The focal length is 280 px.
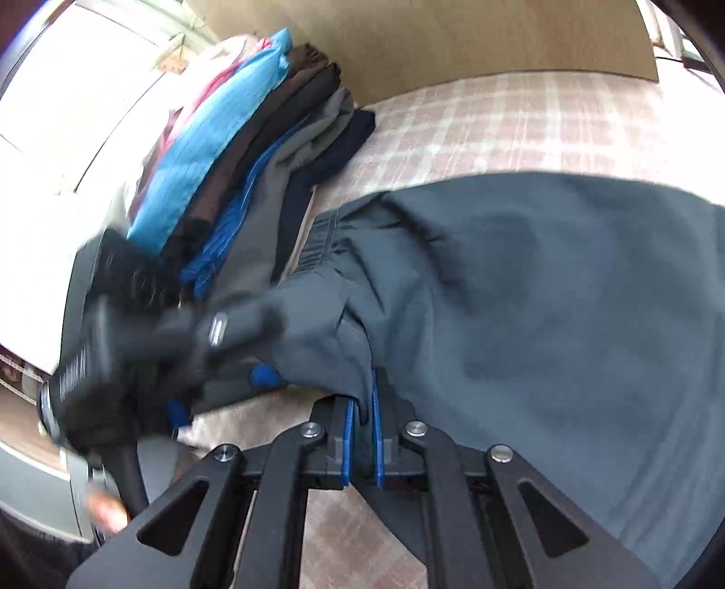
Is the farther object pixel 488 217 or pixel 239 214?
pixel 239 214

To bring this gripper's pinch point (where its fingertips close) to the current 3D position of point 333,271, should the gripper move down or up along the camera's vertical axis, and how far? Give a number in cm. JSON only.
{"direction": "up", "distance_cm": 5.3}

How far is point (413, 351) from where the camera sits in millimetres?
127

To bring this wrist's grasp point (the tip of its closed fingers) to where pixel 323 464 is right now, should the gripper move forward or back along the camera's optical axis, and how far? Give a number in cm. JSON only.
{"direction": "back", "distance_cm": 5.8}

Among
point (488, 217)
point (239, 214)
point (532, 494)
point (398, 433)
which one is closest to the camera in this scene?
point (532, 494)

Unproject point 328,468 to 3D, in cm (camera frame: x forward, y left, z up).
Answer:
(6.9, 1.0, -4.8)

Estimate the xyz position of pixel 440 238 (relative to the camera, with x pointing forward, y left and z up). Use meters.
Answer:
(0.140, -0.041, 0.034)

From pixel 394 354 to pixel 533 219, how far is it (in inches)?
4.01

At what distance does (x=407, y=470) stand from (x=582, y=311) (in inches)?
4.10

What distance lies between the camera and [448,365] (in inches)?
4.78

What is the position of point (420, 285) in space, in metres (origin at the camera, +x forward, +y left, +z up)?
(0.140, -0.030, 0.009)

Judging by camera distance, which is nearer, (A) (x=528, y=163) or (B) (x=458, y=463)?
(B) (x=458, y=463)

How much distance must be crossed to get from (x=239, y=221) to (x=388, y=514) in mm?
196

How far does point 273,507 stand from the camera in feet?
0.16

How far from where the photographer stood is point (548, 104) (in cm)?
16.1

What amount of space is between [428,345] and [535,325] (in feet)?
0.17

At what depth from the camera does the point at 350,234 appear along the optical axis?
0.515 feet

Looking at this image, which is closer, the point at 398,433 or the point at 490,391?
the point at 398,433

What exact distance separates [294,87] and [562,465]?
31.2cm

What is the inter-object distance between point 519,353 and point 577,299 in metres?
0.04

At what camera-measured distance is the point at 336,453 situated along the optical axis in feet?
0.24

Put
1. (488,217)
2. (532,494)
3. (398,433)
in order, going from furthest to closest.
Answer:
(488,217) → (398,433) → (532,494)

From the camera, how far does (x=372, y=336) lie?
0.12 meters

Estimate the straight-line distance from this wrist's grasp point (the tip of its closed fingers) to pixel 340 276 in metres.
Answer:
0.05

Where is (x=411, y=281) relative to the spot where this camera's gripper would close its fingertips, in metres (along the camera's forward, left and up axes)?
(0.011, -0.024, 0.048)

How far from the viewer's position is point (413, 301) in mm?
136

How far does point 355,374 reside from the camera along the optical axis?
4.39 inches
